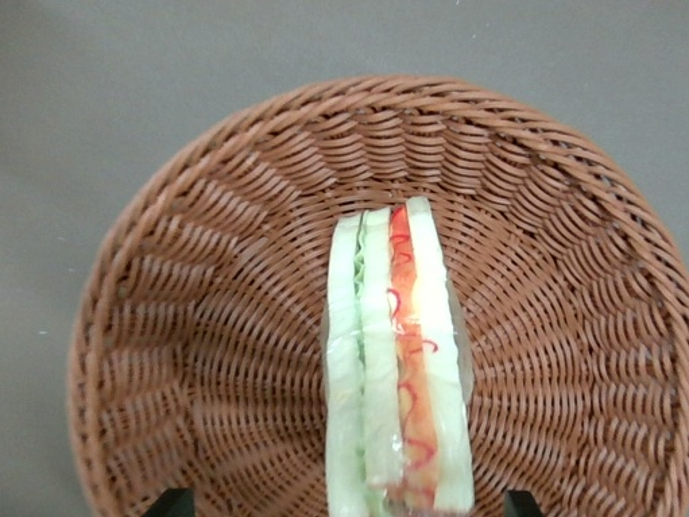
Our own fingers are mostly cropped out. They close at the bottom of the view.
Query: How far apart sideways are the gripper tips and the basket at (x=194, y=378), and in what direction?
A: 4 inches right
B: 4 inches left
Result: B
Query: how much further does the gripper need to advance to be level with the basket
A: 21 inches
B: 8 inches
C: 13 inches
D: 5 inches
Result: D
